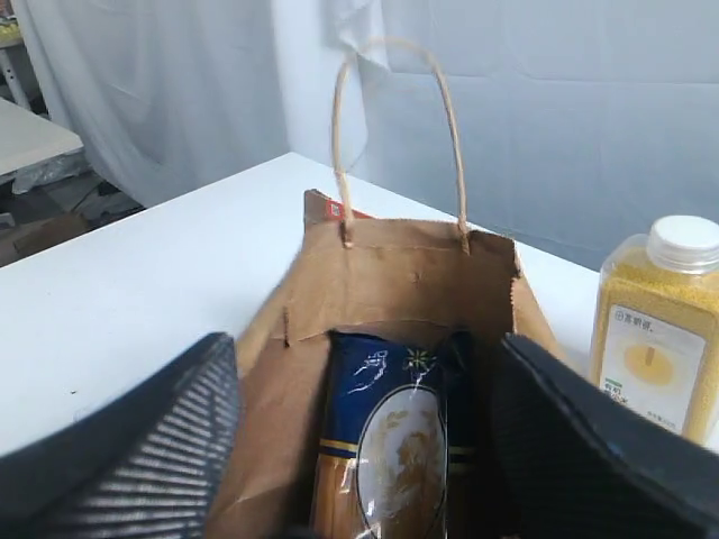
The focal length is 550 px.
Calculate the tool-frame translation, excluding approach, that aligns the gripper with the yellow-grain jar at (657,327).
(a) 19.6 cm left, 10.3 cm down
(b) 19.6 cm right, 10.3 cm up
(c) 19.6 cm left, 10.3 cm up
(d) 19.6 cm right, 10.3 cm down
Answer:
(d) 19.6 cm right, 10.3 cm down
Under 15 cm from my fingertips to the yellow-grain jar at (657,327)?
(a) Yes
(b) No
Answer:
(b) No
